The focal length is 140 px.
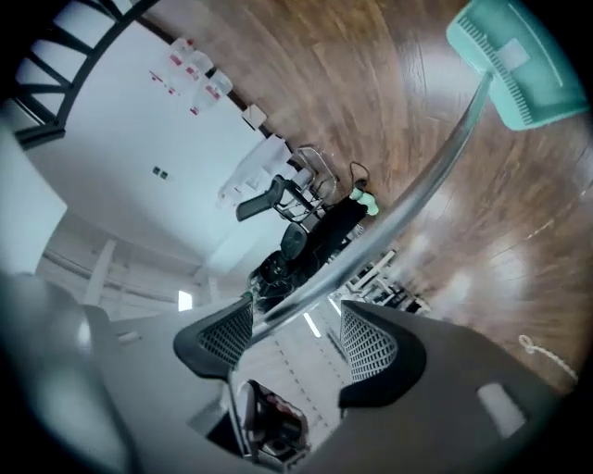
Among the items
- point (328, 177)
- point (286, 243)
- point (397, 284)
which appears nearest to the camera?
point (286, 243)

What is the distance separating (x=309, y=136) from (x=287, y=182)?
431mm

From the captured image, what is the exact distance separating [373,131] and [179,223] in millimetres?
2555

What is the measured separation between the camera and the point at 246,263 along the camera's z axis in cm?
306.9

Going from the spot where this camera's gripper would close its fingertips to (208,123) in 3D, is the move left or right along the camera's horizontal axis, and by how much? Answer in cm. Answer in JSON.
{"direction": "left", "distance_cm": 106.4}

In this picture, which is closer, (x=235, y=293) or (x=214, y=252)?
(x=214, y=252)

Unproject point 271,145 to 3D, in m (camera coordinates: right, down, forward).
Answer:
(-0.330, -1.094, 1.600)

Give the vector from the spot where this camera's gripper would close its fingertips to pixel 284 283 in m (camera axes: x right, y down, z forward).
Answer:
(-0.086, 0.348, 0.924)

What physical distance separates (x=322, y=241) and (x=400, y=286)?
10.644 ft

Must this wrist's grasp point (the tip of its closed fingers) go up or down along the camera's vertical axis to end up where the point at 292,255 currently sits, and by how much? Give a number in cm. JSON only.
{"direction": "down", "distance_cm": 12.2}

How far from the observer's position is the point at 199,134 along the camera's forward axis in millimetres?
1290

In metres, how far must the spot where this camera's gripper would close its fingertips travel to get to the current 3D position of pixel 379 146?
0.747

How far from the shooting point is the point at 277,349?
2642mm

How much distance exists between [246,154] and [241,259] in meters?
2.134

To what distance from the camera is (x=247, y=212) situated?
1225 mm

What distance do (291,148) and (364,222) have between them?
1.358 meters

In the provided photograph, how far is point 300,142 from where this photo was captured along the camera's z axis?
49.31 inches

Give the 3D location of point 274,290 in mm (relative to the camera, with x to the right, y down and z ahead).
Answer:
(-180, 475, 1071)

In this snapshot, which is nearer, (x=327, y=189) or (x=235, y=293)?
(x=327, y=189)

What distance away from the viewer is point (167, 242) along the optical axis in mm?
1827

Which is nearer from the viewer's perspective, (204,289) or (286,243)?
(286,243)

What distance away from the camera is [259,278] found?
118.5 cm

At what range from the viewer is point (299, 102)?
0.678 m

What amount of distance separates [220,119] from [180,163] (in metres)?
0.750

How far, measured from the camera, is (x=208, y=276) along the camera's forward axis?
2.431 m

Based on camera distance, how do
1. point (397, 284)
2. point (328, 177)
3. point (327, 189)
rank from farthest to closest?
point (397, 284) > point (327, 189) > point (328, 177)

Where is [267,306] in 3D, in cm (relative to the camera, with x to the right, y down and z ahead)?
(-25.2, 64.1, 108.7)
